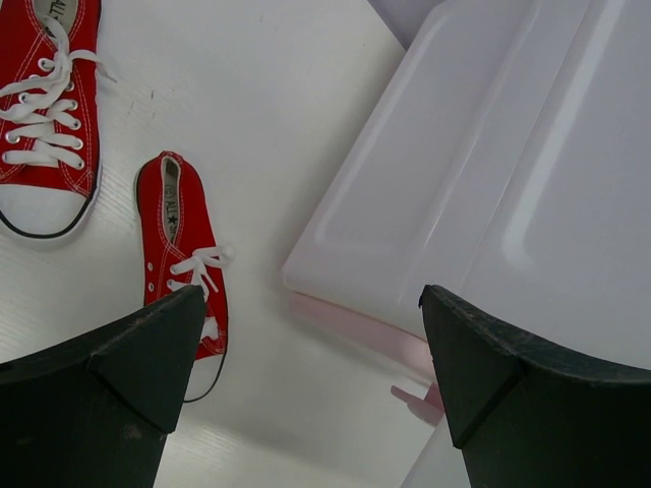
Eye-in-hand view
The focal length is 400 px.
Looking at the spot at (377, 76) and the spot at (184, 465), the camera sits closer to the spot at (184, 465).
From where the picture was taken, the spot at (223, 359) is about 43.4 cm away.
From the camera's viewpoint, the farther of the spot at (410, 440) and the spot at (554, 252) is the spot at (410, 440).
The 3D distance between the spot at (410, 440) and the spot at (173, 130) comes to 55.1 cm.
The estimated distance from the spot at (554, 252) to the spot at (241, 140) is 35.1 cm.
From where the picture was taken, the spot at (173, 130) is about 40.8 cm away.
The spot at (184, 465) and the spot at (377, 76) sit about 53.5 cm from each other.
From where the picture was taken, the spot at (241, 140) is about 44.6 cm away.
